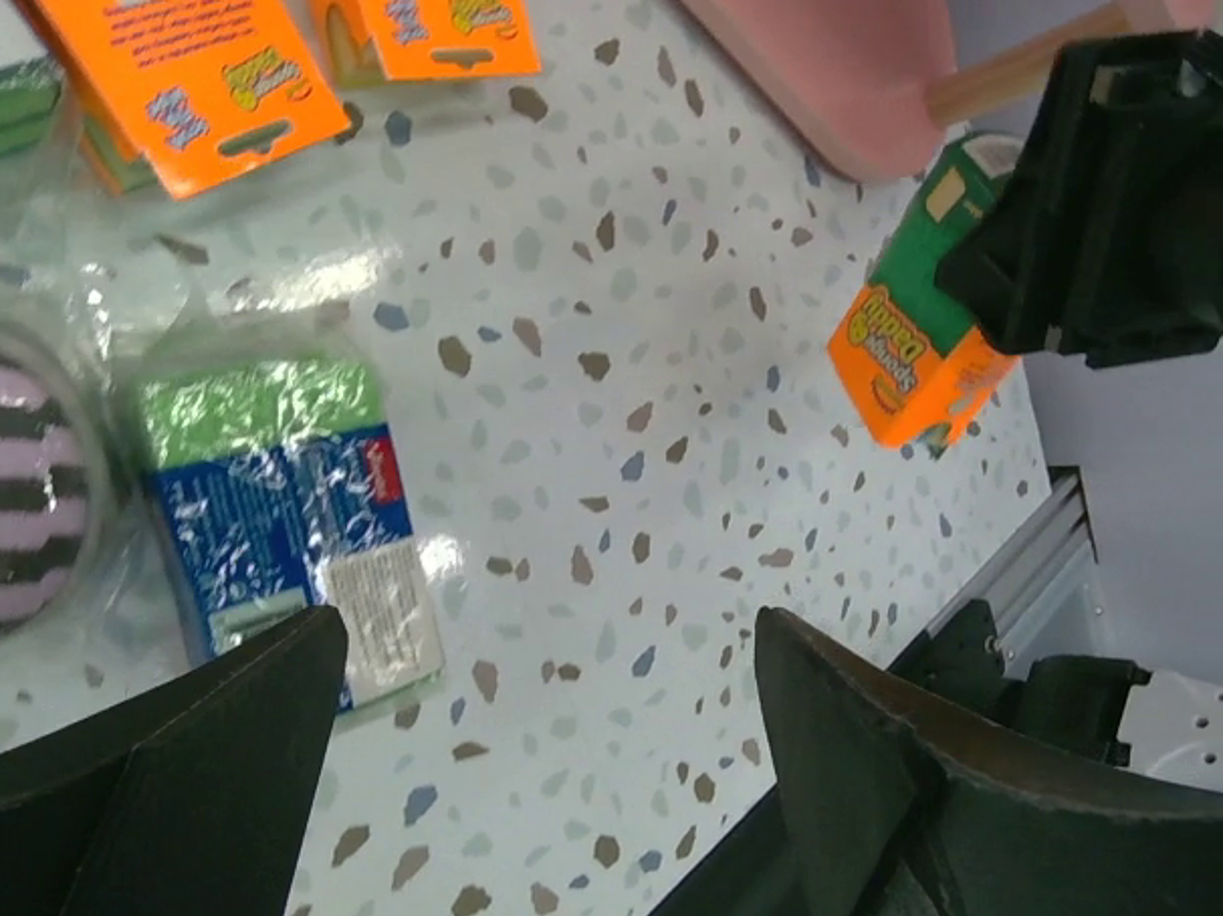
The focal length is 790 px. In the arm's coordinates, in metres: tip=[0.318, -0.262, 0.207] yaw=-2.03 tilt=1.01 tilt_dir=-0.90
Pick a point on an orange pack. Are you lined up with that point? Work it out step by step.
Orange pack: at (378, 41)
Where the gripper would land if lowered vertically: (334, 576)
Gap right in the picture ≈ 0.016 m
Gap up in the picture ≈ 0.190 m
Picture right, in the arm's axes = (cos(yaw), sin(yaw)) = (cos(-2.03), sin(-2.03)) = (-0.443, -0.896)
Picture up, in the arm's axes = (-sin(yaw), cos(yaw)) = (0.896, -0.443)
Move = gap right * picture right + gap up * picture up = 0.016 * (-0.443, -0.896) + 0.190 * (0.896, -0.443) = (0.163, -0.099) m
Target = tip + move = (0.318, -0.262) + (0.163, -0.099) = (0.481, -0.361) m
Distance to move = sqrt(0.163^2 + (-0.099)^2) = 0.191 m
Lined up (within 0.02 m)? 0.191 >= 0.02, so no
